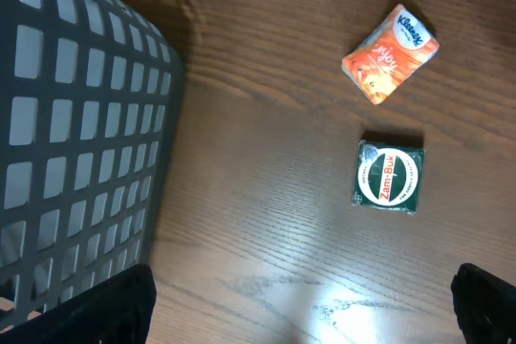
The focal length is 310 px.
Prompt: teleop here, will the small green Zam-Buk box near <390, 163> fit between the pads at 4 cm open?
Response: no

Prompt: The orange Kleenex tissue pack near <400, 46> — how wide is it in reality, in cm? Leave out the unit.
Response: 5.0

Prompt: Actual length of the orange Kleenex tissue pack near <400, 46>, please. In cm, please. Leave out the unit.
Response: 7.5

Prompt: How much distance separates the camera from the orange Kleenex tissue pack near <400, 46>, in cm? Leave out the unit.
Response: 27.1

Prompt: Could you estimate how far the small green Zam-Buk box near <390, 163> is from the camera, in cm? Leave out the unit.
Response: 29.4

